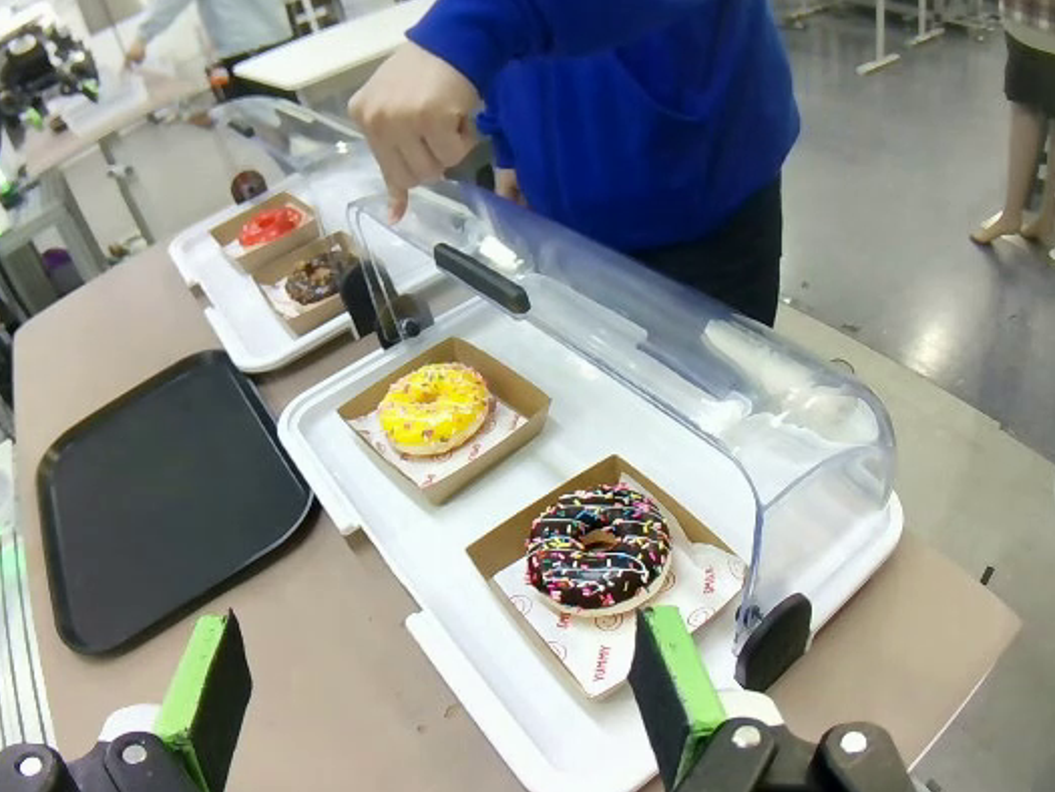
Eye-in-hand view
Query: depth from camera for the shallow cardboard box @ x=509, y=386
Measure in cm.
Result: It's 59.8cm away.
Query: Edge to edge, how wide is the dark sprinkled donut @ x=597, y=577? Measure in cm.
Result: Roughly 9.1cm.
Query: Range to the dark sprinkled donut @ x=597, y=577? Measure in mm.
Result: The camera is 432mm from the dark sprinkled donut @ x=597, y=577.
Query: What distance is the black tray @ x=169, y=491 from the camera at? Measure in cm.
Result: 64.0cm or so.
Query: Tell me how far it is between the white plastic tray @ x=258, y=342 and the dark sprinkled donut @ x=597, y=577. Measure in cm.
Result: I'd say 50.4cm.
